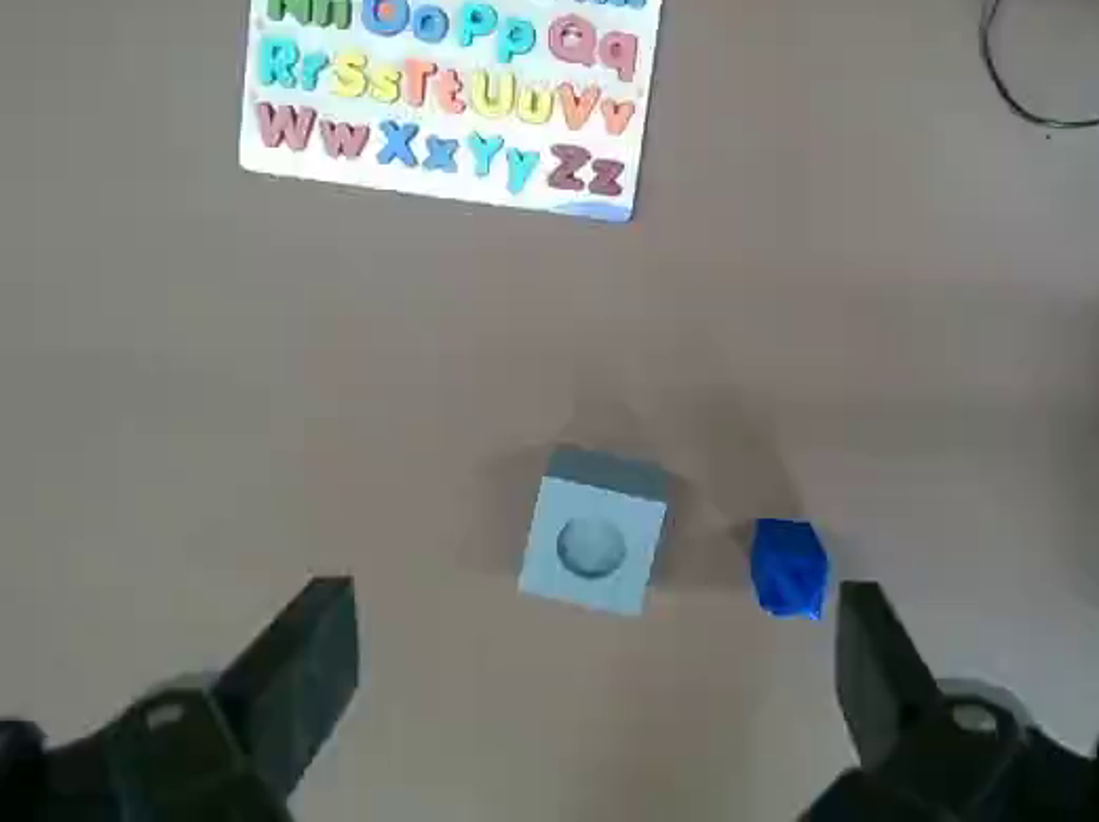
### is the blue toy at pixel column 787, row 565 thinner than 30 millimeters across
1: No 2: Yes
1: No

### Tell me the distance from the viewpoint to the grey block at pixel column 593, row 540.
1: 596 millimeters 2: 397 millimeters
1: 596 millimeters

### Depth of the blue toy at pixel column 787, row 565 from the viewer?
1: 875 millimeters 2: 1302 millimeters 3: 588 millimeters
3: 588 millimeters

